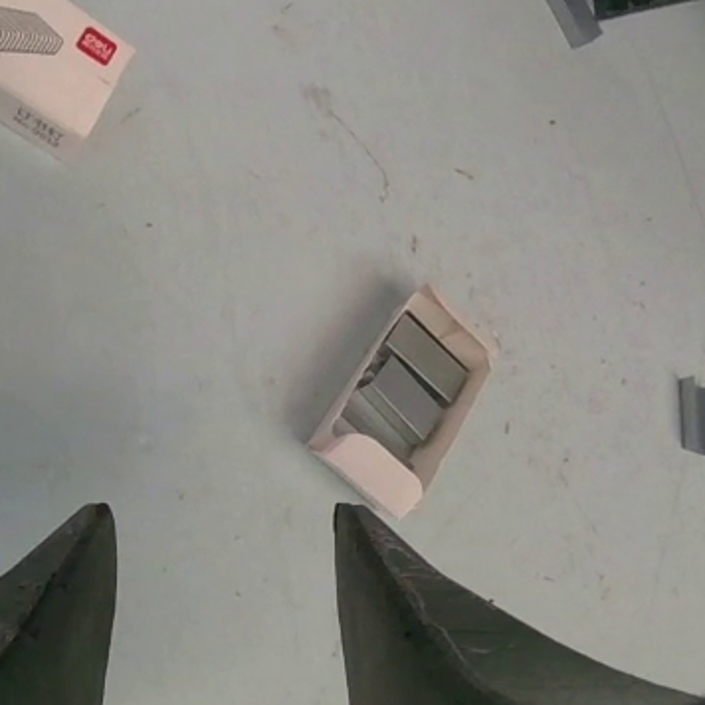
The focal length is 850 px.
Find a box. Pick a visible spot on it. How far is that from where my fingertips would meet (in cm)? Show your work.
Where the fingertips would meet: at (223, 526), depth ≈ 14.9 cm
Box: at (393, 480), depth ≈ 21.2 cm
Ahead = object depth − fingertip depth = 21.2 − 14.9 = 6.3 cm
Right of the fingertips ≈ 4.2 cm
Down from the fingertips ≈ -0.4 cm
Straight-line distance = √(ahead² + right² + down²) = √(6.3² + 4.2² + (-0.4)²) = 7.6 cm
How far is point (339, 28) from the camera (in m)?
0.266
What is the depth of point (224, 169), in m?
0.234
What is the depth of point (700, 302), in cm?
32.0
